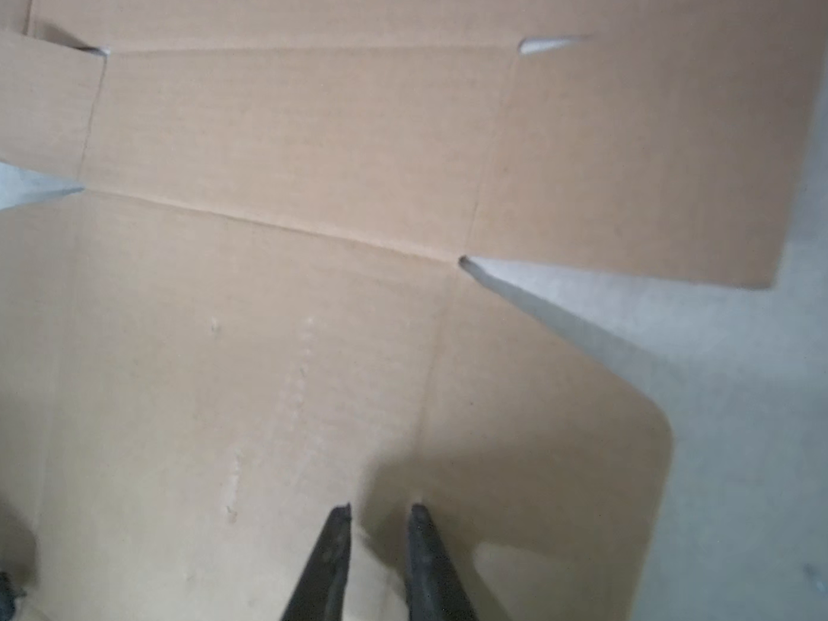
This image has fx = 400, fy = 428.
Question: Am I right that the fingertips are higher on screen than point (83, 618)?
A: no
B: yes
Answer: B

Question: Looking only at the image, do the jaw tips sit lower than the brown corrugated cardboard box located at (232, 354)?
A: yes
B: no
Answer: A

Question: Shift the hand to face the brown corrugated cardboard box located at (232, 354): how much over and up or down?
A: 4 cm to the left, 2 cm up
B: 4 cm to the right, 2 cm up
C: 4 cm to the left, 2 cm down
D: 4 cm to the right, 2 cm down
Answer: A

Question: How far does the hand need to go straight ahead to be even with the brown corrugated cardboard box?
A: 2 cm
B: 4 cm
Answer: B

